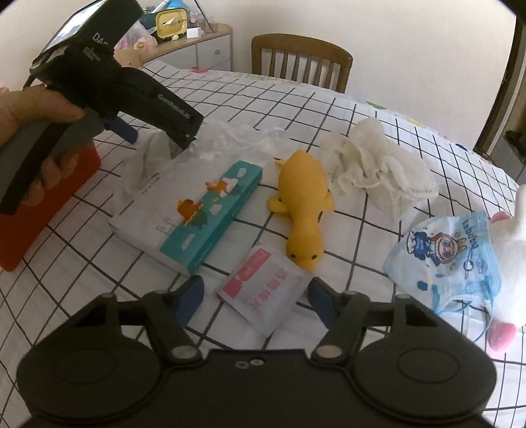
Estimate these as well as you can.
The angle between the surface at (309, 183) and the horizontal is 19°.
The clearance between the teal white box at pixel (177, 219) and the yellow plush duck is 1.3 cm.
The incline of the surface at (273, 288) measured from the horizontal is 17°.
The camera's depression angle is 49°.
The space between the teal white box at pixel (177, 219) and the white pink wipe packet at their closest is 1.8 cm.
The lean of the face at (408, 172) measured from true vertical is 51°.
